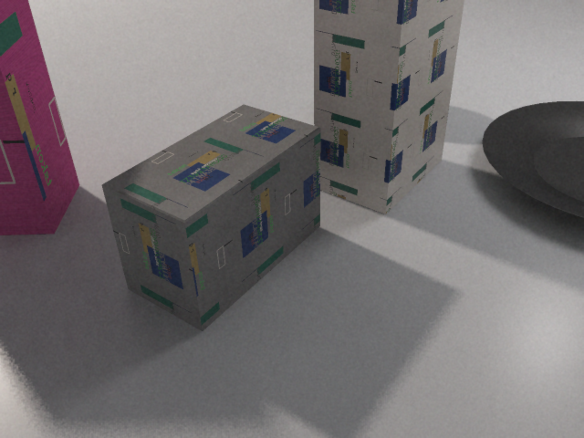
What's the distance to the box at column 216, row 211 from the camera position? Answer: approximately 307 millimetres
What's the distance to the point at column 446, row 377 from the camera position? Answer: approximately 305 millimetres
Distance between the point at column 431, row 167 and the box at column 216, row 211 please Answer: approximately 220 millimetres
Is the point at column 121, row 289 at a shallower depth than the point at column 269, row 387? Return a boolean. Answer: false
